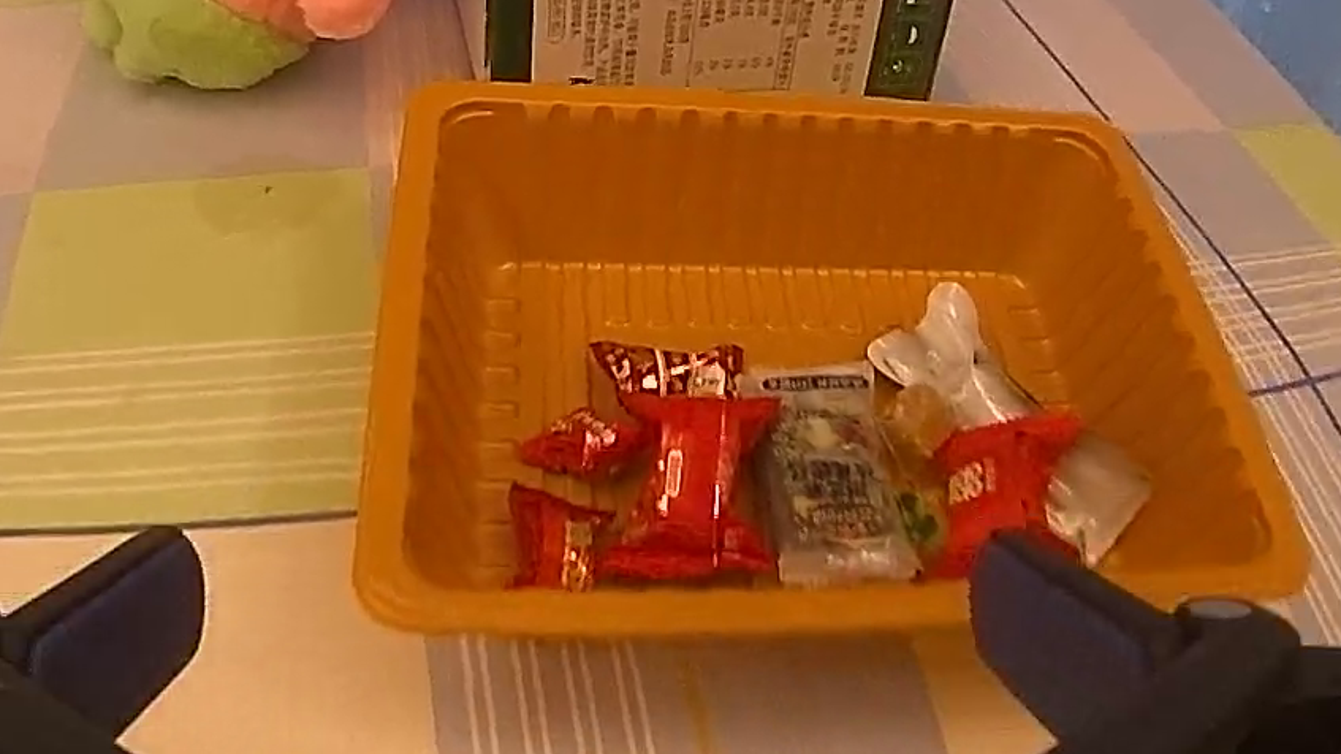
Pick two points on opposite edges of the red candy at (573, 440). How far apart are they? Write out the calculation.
Physical span ≈ 3.3 cm
Opposite edges: (537, 434), (638, 453)
Span in pixels = √((638 - 537)² + (453 - 434)²) = 103 px
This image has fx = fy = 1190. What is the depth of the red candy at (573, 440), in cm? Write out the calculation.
Depth = focal length × physical span / span in pixels = 1190 × 3.3 / 103 = 38.1 cm
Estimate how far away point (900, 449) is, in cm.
37.3
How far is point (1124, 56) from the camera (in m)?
0.62
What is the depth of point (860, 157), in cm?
42.9
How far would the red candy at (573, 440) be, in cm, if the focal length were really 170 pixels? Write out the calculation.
Depth = focal length × physical span / span in pixels = 170 × 3.3 / 103 = 5.4 cm
